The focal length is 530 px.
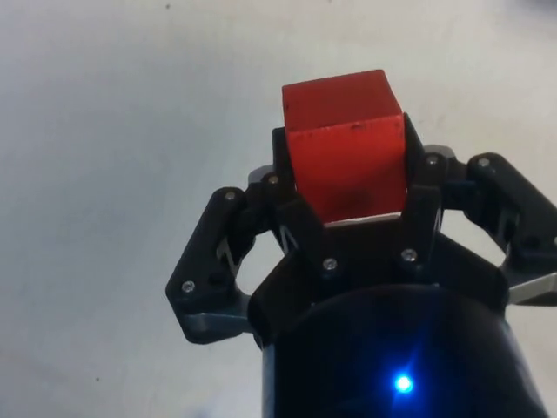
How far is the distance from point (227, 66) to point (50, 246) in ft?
0.772

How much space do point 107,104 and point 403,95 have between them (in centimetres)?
23.2

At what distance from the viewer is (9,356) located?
1.840 feet

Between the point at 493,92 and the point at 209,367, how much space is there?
0.402 m

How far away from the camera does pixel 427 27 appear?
0.394 meters

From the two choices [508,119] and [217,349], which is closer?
[508,119]

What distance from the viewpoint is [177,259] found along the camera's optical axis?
50.4cm

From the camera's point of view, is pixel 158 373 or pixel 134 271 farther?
pixel 158 373

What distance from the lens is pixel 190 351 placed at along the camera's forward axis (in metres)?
0.577

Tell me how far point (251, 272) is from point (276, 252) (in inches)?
1.32

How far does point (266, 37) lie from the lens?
38.9cm

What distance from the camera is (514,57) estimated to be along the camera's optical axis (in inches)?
16.22

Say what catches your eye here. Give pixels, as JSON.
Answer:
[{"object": "cube", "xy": [345, 140]}]

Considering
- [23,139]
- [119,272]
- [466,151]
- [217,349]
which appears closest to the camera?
[23,139]

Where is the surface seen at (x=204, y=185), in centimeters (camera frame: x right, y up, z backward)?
(-6.6, 2.9, -45.9)

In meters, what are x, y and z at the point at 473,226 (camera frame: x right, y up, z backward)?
(0.183, -0.008, -0.505)

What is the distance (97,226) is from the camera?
0.476 meters

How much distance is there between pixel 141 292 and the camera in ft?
1.719
